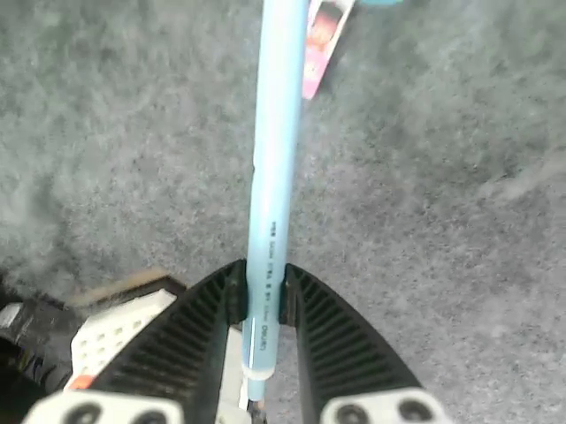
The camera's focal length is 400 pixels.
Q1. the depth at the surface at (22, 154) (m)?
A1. 0.193 meters

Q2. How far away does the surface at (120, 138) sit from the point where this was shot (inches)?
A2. 7.5 inches

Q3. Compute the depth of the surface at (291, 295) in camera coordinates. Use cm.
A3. 12.1 centimeters

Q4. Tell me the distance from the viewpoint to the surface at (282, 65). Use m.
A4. 0.105 meters

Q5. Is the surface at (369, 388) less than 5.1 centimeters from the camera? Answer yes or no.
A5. no

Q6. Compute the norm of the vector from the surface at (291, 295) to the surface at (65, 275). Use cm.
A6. 15.4 centimeters

